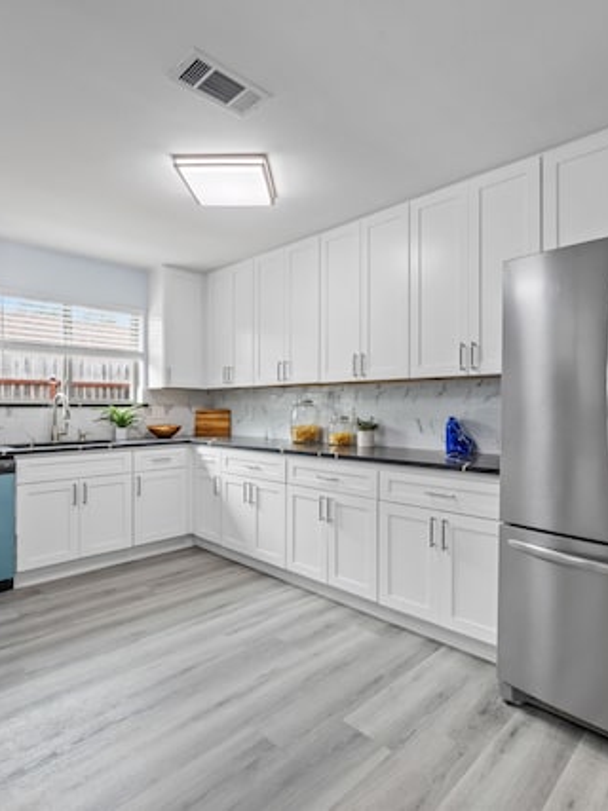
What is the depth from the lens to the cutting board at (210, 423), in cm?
495.7
